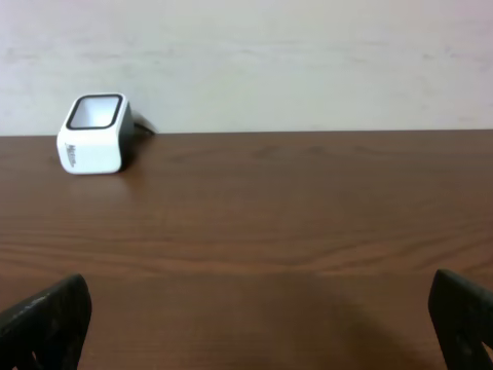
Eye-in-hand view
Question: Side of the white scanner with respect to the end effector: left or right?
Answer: Left.

